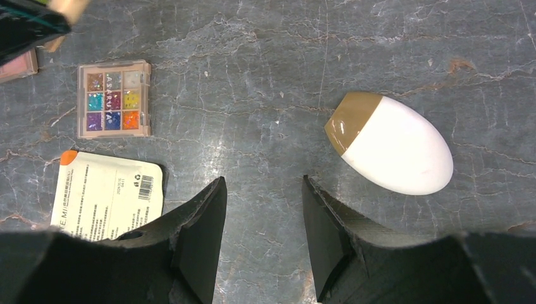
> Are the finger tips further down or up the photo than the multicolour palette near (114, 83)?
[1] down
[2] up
[1]
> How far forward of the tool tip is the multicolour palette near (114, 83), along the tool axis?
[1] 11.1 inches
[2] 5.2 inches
[2]
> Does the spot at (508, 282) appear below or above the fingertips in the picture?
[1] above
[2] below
[2]
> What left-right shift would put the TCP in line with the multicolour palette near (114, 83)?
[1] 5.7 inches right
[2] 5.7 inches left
[2]
